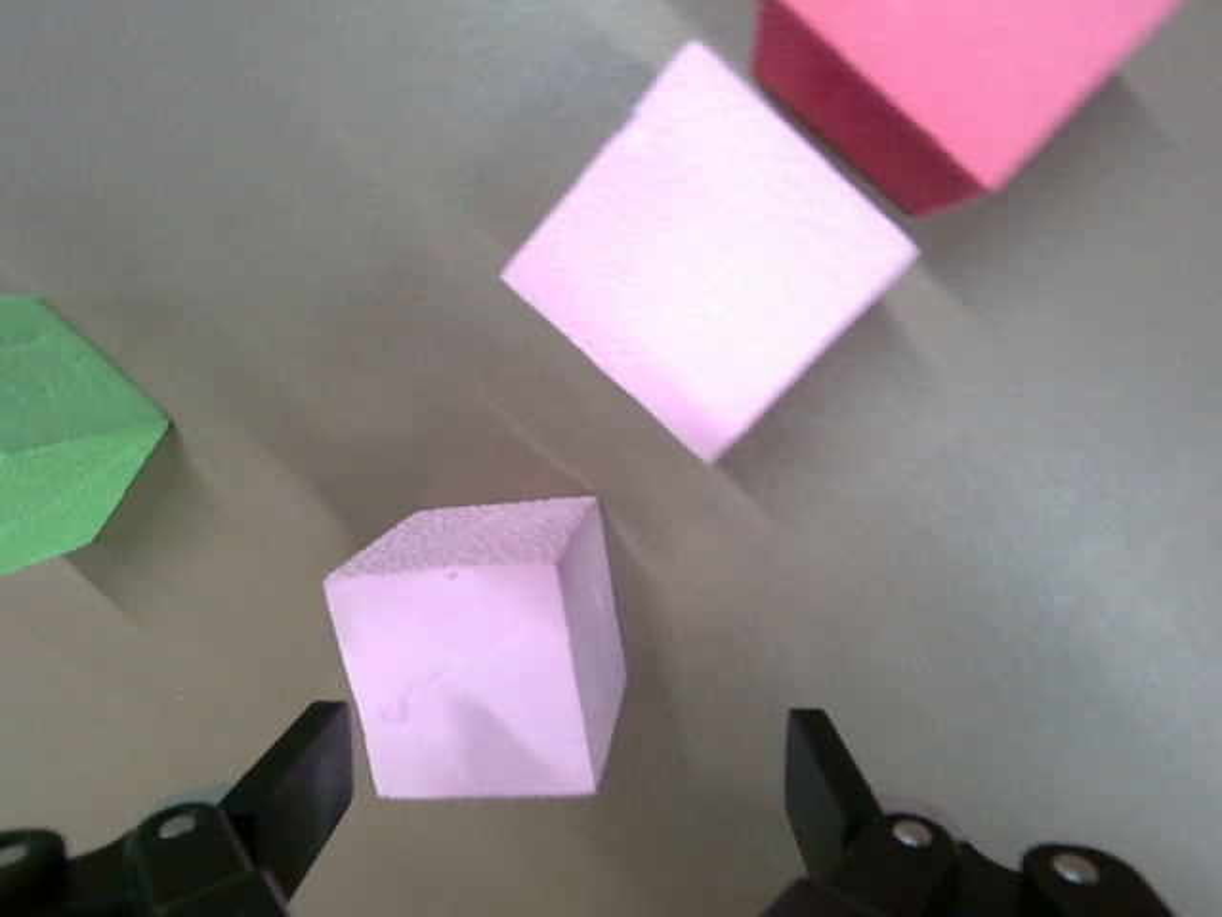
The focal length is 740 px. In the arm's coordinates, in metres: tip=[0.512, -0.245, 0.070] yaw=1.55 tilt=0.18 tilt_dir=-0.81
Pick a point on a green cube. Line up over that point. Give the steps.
Green cube: pixel (79, 428)
Going straight down, the gripper lands at: (585, 700)
Gap right in the image ~ -0.152 m
Gap up in the image ~ 0.064 m
Image right, in the arm's axes = (cos(yaw), sin(yaw)) = (cos(1.55), sin(1.55)) = (0.021, 1.000)
Image up, in the arm's axes = (-sin(yaw), cos(yaw)) = (-1.000, 0.021)
Move = gap right * image right + gap up * image up = -0.152 * (0.021, 1.000) + 0.064 * (-1.000, 0.021) = (-0.067, -0.151) m
Target = tip + move = (0.512, -0.245) + (-0.067, -0.151) = (0.445, -0.396) m
Length of the move = sqrt((-0.067)**2 + (-0.151)**2) = 0.165 m
Lined up before moving (within 0.02 m)? 0.165 >= 0.02, so no
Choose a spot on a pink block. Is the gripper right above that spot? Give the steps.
Pink block: pixel (707, 258)
Going straight down, the gripper lands at: (585, 700)
Gap right in the image ~ 0.029 m
Gap up in the image ~ 0.104 m
Image right, in the arm's axes = (cos(yaw), sin(yaw)) = (cos(1.55), sin(1.55)) = (0.021, 1.000)
Image up, in the arm's axes = (-sin(yaw), cos(yaw)) = (-1.000, 0.021)
Move = gap right * image right + gap up * image up = 0.029 * (0.021, 1.000) + 0.104 * (-1.000, 0.021) = (-0.103, 0.031) m
Target = tip + move = (0.512, -0.245) + (-0.103, 0.031) = (0.409, -0.214) m
Length of the move = sqrt((-0.103)**2 + 0.031**2) = 0.108 m
Lined up (within 0.02 m)? 0.108 >= 0.02, so no
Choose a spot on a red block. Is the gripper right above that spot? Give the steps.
Red block: pixel (940, 94)
Going straight down, the gripper lands at: (585, 700)
Gap right in the image ~ 0.073 m
Gap up in the image ~ 0.134 m
Image right, in the arm's axes = (cos(yaw), sin(yaw)) = (cos(1.55), sin(1.55)) = (0.021, 1.000)
Image up, in the arm's axes = (-sin(yaw), cos(yaw)) = (-1.000, 0.021)
Move = gap right * image right + gap up * image up = 0.073 * (0.021, 1.000) + 0.134 * (-1.000, 0.021) = (-0.132, 0.076) m
Target = tip + move = (0.512, -0.245) + (-0.132, 0.076) = (0.380, -0.169) m
Length of the move = sqrt((-0.132)**2 + 0.076**2) = 0.152 m
Lined up (within 0.02 m)? 0.152 >= 0.02, so no
